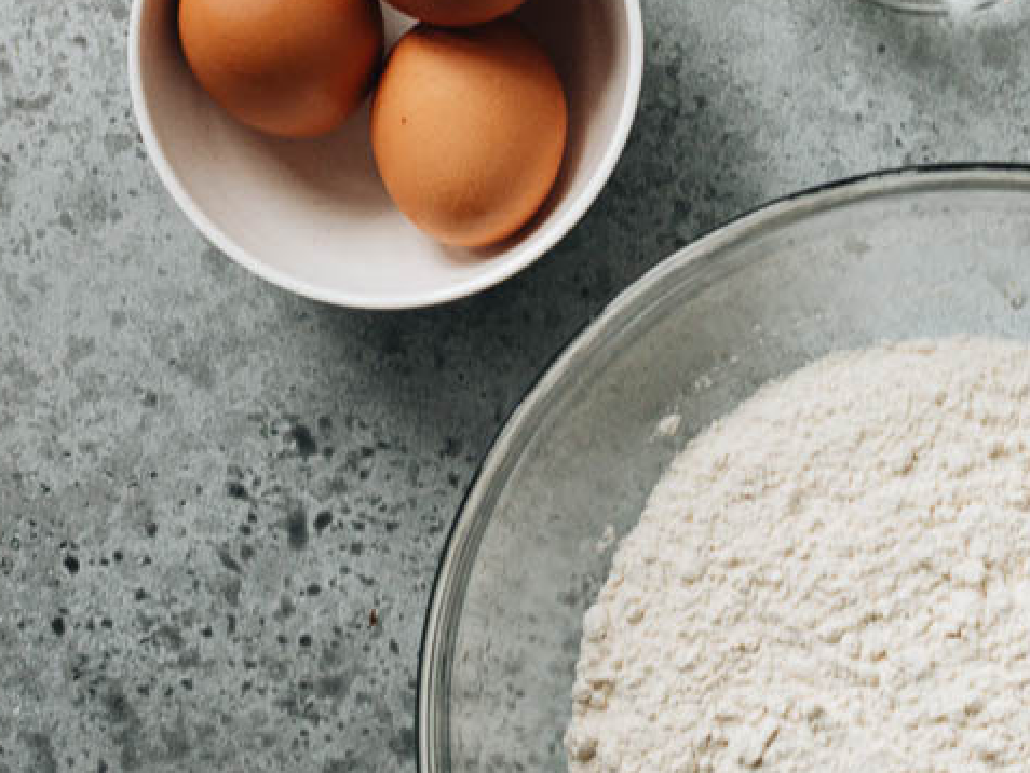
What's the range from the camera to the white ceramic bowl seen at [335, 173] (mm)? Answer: 606mm
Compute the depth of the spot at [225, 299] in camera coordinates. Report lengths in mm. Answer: 628mm
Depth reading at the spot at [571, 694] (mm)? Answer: 601mm
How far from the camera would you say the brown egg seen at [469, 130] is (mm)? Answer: 567mm
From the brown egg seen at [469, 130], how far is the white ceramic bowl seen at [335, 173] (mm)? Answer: 54mm
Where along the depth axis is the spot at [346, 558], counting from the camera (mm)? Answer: 624mm
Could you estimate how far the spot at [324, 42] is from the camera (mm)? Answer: 569mm
